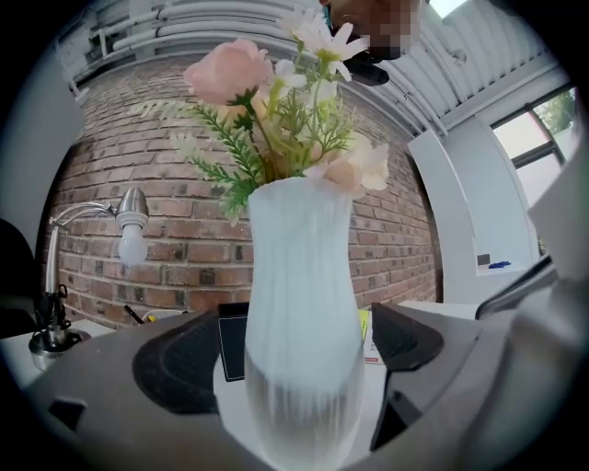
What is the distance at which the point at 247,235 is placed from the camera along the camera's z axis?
35.7 centimetres

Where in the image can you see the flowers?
[276,120]

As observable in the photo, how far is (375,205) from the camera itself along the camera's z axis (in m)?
0.579

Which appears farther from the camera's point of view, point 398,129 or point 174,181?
point 398,129

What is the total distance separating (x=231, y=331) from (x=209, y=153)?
48.2cm

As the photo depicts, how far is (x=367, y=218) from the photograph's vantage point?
53.9cm

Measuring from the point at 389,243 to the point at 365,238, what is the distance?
167 mm

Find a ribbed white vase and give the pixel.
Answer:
[299, 322]

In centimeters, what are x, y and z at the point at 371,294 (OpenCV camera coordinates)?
(28.4, 21.9, 46.6)

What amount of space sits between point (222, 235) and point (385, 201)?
720 millimetres

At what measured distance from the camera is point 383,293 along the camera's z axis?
49.1 centimetres

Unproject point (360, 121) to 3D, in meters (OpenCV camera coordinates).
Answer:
(0.446, -0.803, 0.753)

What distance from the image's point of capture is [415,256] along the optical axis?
64.9 centimetres

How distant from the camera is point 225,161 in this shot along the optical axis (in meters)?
0.374

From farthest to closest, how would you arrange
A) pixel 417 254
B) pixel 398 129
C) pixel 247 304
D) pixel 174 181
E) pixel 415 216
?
pixel 398 129 > pixel 415 216 > pixel 417 254 > pixel 174 181 > pixel 247 304

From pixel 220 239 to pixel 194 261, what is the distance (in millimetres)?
85

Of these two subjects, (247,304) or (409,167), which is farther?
(409,167)

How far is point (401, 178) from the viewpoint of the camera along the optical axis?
30.54 inches

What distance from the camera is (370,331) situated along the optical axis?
27.5 centimetres
